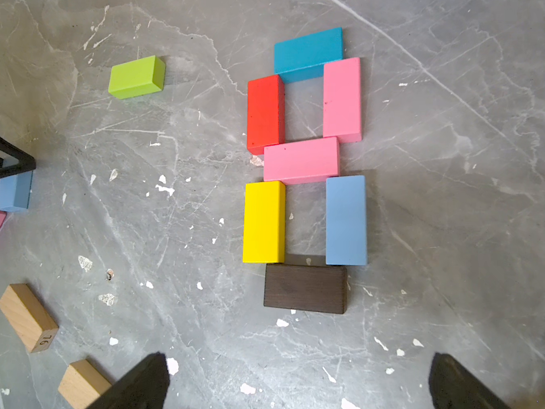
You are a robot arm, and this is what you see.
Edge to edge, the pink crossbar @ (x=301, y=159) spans 3 cm.
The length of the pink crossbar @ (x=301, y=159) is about 6 cm.
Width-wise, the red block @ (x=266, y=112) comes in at 3 cm.
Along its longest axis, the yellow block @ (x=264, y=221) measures 6 cm.
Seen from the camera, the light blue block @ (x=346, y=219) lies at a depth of 19 cm.
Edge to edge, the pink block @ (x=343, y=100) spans 3 cm.
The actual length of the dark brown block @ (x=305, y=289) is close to 6 cm.
